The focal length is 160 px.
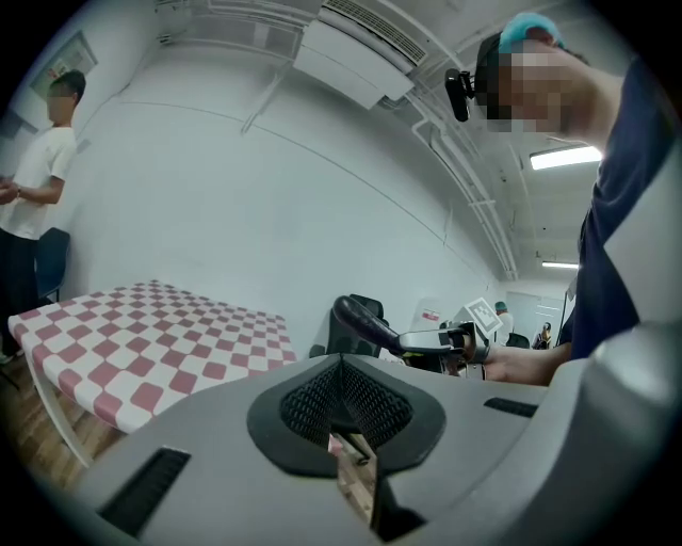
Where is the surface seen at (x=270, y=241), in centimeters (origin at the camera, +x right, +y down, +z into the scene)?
(-51.2, -22.8, 110.0)

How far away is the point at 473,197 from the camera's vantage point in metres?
1.626

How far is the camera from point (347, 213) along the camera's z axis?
1343 mm

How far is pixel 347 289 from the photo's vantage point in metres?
1.393

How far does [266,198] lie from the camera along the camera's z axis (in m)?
1.062

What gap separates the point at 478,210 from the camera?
1800mm

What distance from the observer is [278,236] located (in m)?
1.123

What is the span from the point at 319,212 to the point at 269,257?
0.525 metres

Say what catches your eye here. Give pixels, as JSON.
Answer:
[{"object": "eggplant", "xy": [357, 318]}, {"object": "table", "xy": [139, 341]}]

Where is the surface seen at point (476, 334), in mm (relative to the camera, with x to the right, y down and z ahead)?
(203, 92, 189)

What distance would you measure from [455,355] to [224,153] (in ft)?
5.314

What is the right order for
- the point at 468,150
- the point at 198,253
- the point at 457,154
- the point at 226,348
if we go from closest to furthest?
the point at 226,348 → the point at 198,253 → the point at 457,154 → the point at 468,150

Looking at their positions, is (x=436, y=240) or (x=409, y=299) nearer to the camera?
(x=409, y=299)

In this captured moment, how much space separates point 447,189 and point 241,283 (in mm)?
2811

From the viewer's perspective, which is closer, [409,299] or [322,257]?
[322,257]

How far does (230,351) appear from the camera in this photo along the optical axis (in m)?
0.517

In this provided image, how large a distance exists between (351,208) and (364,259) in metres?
0.474

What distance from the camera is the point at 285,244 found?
45.18 inches
